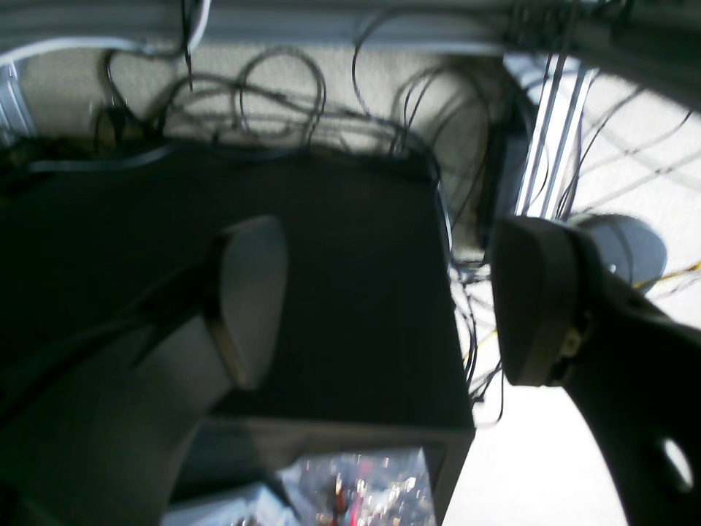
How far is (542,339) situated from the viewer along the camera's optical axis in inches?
3.08

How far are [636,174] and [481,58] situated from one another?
1.056 feet

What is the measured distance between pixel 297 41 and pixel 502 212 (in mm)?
384

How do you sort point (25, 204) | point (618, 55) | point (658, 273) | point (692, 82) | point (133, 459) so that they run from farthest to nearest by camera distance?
1. point (658, 273)
2. point (25, 204)
3. point (618, 55)
4. point (692, 82)
5. point (133, 459)

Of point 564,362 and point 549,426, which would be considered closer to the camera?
point 564,362

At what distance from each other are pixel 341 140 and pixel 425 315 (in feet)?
1.323

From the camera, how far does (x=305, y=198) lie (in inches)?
19.72

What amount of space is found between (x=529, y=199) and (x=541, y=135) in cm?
10.2

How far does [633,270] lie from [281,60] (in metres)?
0.688

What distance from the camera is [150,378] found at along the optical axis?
0.240 ft

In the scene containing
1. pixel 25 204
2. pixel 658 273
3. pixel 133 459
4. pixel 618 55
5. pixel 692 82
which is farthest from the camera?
pixel 658 273

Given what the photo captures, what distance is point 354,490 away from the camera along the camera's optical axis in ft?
0.870

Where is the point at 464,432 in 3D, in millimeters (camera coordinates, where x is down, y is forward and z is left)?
(105, 237, -70)

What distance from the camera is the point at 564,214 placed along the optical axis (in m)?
0.644

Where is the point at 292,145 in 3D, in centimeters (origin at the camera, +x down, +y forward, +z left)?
(-18.9, 65.6, 9.0)

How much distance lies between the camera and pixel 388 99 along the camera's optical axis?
0.599 meters

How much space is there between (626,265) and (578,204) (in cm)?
15.2

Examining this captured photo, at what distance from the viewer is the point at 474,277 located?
0.662 meters

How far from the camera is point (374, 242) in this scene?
16.55 inches

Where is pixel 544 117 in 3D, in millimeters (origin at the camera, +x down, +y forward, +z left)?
(-207, 535, -275)

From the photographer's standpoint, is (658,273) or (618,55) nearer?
(618,55)

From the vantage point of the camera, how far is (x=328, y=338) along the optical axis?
0.299 m

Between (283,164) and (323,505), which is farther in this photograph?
(283,164)
